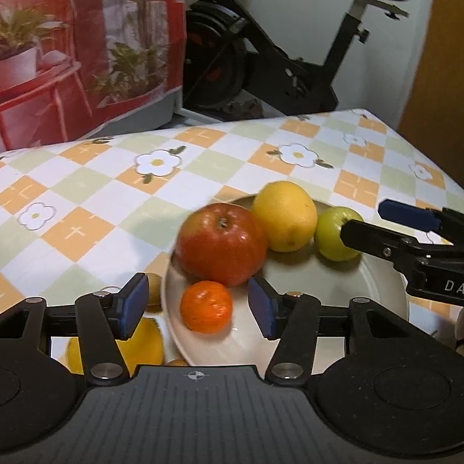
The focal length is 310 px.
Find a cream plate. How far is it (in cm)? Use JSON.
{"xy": [384, 292], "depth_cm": 21.3}
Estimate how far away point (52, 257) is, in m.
0.256
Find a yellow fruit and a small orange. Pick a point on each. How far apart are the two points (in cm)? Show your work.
Yellow fruit: pixel (142, 345), depth ≈ 16.3 cm
Small orange: pixel (206, 306), depth ≈ 19.4 cm
Difference across the image ≈ 4.1 cm
Depth difference = 19.4 − 16.3 = 3.1 cm
Straight-line distance = √(difference across the image² + depth difference²) = √(4.1² + 3.1²) = 5.1 cm
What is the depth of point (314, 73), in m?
0.993
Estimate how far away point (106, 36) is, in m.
0.826
